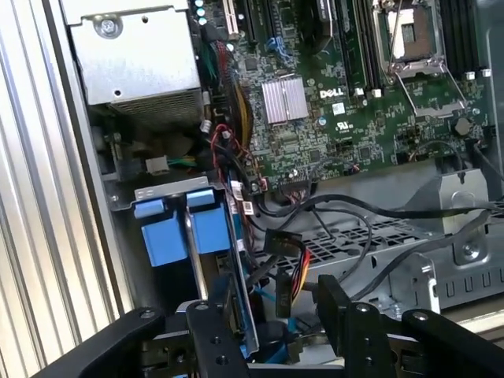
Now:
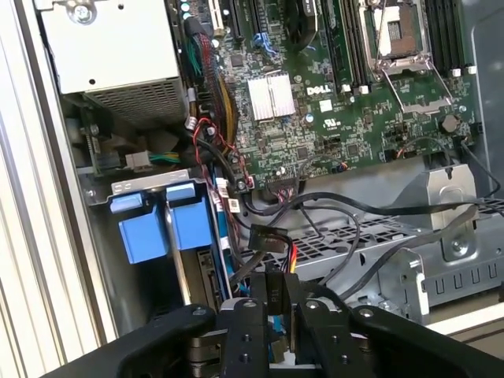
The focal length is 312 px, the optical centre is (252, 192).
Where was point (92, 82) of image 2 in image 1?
[118, 93]
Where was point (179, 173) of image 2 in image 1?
[199, 180]
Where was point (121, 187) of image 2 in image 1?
[144, 193]
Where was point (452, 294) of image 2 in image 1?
[463, 298]
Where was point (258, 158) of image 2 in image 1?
[271, 161]
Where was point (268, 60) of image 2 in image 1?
[281, 63]
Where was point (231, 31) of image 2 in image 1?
[246, 35]
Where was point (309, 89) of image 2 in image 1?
[322, 92]
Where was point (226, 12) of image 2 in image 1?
[241, 16]
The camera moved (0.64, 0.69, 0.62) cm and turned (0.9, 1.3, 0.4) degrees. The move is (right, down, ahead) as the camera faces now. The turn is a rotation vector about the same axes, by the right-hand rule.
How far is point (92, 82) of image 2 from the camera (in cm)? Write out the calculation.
In image 1: (118, 93)
Lens distortion: small
Corrected for the turn = (118, 93) rotated by (-0.9, -1.3, -0.4) degrees = (110, 98)
Shift in x = 110 - 92 = 18 px
Pixels from centre = 110 - 252 = -142 px
Depth = (focal length · move right - pixels from centre · move ahead) / shift = (312 · 0.64 - (-142) · 0.62) / 18 = (199.68 - (-88.04)) / 18 = 287.72 / 18 = 16.0 cm
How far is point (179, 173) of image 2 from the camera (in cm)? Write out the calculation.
In image 1: (199, 180)
Lens distortion: small
Corrected for the turn = (199, 180) rotated by (-0.9, -1.3, -0.4) degrees = (192, 185)
Shift in x = 192 - 179 = 13 px
Pixels from centre = 192 - 252 = -60 px
Depth = (focal length · move right - pixels from centre · move ahead) / shift = (312 · 0.64 - (-60) · 0.62) / 13 = (199.68 - (-37.2)) / 13 = 236.88 / 13 = 18.2 cm
